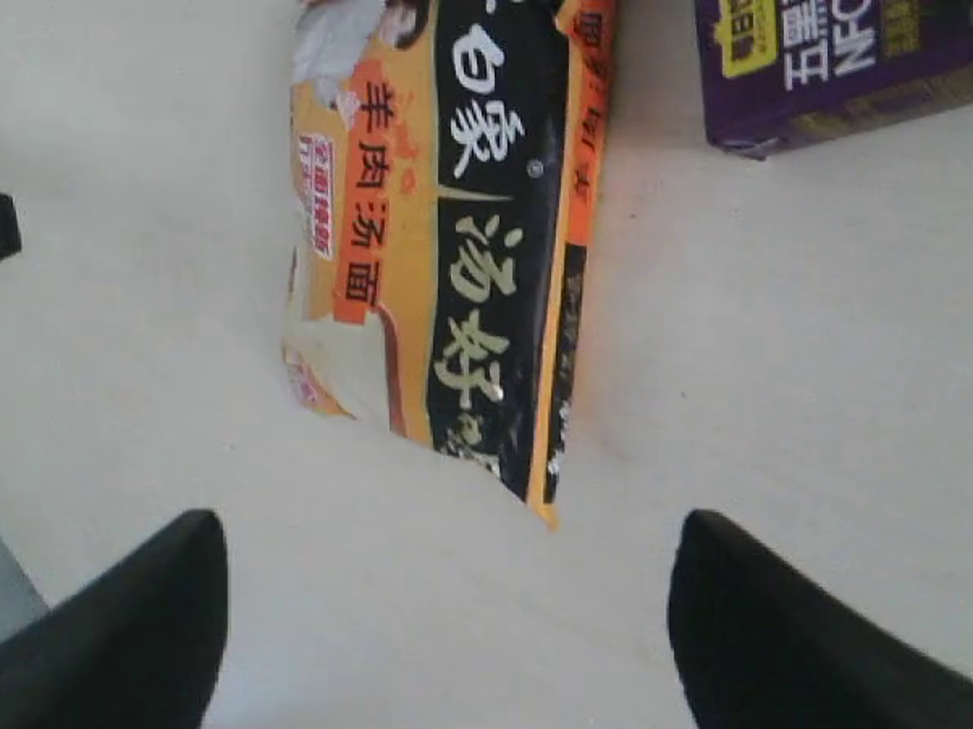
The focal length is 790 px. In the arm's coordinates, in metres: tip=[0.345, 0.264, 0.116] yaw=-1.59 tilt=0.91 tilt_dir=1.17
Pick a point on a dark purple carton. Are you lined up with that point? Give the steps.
Dark purple carton: at (799, 71)
Going straight down, the gripper lands at: (811, 471)
Offset right in the image ~ 0.007 m
Offset up in the image ~ 0.089 m
Image right, in the arm's axes = (cos(yaw), sin(yaw)) = (cos(-1.59), sin(-1.59)) = (-0.019, -1.000)
Image up, in the arm's axes = (-sin(yaw), cos(yaw)) = (1.000, -0.019)
Move = offset right * image right + offset up * image up = 0.007 * (-0.019, -1.000) + 0.089 * (1.000, -0.019) = (0.089, -0.009) m
New position = tip + move = (0.345, 0.264) + (0.089, -0.009) = (0.434, 0.255) m
Length of the move = sqrt(0.089**2 + (-0.009)**2) = 0.089 m
Lined up (within 0.02 m)? 0.089 >= 0.02, so no
